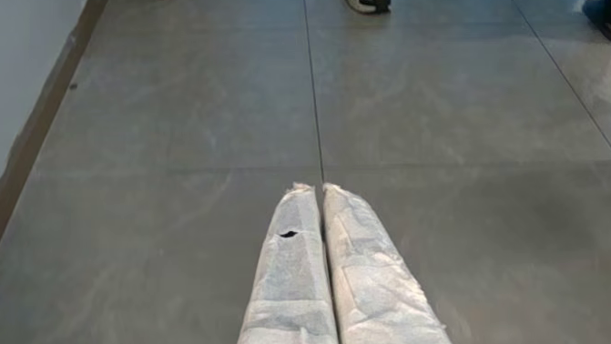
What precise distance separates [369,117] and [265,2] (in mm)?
662

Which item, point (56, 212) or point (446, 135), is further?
point (446, 135)

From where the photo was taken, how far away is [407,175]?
121.2cm

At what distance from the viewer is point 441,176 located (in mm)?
1214

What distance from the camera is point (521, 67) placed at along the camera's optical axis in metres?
1.549

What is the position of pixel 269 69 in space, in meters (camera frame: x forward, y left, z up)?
(1.529, 0.094, 0.252)

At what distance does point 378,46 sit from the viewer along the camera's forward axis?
162.9cm

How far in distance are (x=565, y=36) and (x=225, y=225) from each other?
3.668 feet

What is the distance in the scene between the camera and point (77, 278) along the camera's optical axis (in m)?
0.971

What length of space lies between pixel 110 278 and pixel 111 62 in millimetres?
758

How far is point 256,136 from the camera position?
130.3cm

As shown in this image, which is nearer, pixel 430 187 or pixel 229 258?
pixel 229 258

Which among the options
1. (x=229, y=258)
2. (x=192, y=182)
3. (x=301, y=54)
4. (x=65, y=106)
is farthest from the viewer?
(x=301, y=54)

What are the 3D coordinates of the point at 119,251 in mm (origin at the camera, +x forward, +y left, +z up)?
(1025, 327, -141)

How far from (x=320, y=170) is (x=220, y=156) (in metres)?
0.210

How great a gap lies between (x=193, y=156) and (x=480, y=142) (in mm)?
606

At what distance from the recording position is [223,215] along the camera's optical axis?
1.106 metres

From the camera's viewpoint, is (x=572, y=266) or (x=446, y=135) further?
(x=446, y=135)

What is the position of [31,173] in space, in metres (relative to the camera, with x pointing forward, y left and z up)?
(1.187, 0.557, -0.003)

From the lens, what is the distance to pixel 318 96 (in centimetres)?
144.0

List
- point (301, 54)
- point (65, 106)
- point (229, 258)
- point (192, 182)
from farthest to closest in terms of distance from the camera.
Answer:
1. point (301, 54)
2. point (65, 106)
3. point (192, 182)
4. point (229, 258)

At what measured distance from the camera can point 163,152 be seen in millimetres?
1254

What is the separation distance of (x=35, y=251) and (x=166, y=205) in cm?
24.8
